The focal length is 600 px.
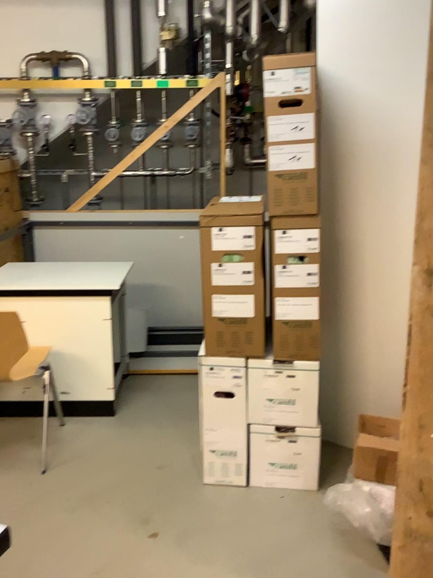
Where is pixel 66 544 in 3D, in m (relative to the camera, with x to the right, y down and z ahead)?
(-0.59, 0.99, 2.37)

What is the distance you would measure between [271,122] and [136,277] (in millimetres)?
2276

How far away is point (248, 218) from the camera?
254 centimetres

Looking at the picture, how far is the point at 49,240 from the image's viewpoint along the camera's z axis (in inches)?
170

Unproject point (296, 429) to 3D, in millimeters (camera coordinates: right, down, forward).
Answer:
(346, 606, 2641)

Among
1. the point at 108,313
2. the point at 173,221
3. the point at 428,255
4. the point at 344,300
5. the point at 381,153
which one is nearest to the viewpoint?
the point at 428,255

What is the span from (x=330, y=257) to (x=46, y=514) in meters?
1.67

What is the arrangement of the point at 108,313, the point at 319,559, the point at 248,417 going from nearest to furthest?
1. the point at 319,559
2. the point at 248,417
3. the point at 108,313

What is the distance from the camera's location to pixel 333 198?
2.69m

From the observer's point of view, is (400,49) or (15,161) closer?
(400,49)

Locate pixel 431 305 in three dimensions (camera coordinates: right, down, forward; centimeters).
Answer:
(60, 5, 170)

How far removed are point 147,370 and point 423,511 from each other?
7.97ft

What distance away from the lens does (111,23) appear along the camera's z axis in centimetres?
455

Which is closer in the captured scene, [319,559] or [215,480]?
[319,559]

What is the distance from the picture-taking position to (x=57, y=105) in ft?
15.4

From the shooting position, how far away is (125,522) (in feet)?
8.21

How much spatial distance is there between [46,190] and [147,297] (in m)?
1.32

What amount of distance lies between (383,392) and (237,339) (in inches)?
30.6

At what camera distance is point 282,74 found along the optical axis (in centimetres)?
228

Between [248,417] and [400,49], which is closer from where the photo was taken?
[400,49]

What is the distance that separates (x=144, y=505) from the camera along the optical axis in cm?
261

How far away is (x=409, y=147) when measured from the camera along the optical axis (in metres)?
2.39

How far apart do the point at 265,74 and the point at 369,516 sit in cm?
175
